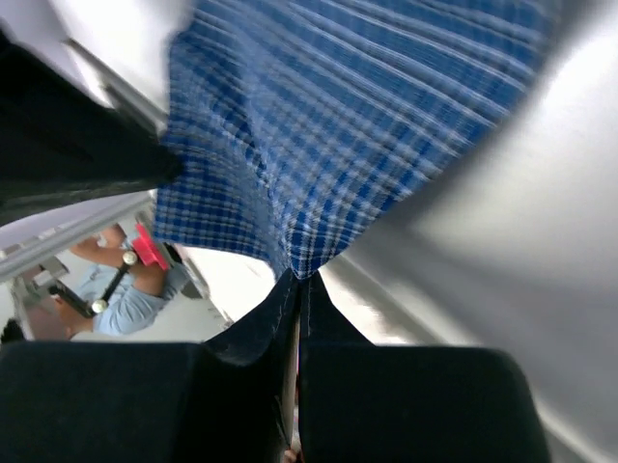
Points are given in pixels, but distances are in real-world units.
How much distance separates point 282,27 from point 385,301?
12.5cm

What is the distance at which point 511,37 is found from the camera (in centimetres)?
7.6

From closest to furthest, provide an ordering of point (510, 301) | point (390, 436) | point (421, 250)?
point (390, 436) → point (510, 301) → point (421, 250)

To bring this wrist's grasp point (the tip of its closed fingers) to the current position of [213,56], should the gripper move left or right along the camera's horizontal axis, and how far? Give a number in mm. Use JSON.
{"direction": "left", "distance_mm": 36}

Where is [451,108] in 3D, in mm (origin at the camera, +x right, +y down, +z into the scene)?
(33, -30, 93)

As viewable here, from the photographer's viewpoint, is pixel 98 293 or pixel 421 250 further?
pixel 98 293

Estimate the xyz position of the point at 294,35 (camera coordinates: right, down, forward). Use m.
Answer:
(-0.008, -0.063, 0.123)

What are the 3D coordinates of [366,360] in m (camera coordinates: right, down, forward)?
(0.004, 0.011, 0.033)

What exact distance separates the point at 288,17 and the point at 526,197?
0.297 feet

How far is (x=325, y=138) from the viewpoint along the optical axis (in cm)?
12.0

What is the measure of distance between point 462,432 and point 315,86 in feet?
0.37

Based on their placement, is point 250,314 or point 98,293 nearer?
point 250,314

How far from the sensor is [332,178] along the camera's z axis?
118mm

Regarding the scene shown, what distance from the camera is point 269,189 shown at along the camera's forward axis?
0.455 ft

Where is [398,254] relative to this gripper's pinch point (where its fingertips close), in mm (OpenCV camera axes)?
(38, -9, 4)

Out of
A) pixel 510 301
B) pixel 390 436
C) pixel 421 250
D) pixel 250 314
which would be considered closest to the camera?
pixel 390 436

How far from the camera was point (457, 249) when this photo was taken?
0.405 feet

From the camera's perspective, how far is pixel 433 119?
0.318ft

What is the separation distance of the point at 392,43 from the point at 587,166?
5.5 centimetres

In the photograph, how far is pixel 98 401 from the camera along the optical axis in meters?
0.03

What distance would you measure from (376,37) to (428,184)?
4.6 cm

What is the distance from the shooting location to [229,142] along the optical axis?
0.503 feet

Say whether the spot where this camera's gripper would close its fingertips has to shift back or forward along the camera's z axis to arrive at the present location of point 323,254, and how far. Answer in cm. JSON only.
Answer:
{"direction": "back", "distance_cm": 2.5}

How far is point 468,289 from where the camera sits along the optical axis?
12.9cm

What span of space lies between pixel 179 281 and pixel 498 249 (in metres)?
1.65

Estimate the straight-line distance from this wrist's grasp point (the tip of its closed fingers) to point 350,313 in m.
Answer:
0.07

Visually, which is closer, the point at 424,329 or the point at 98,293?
the point at 424,329
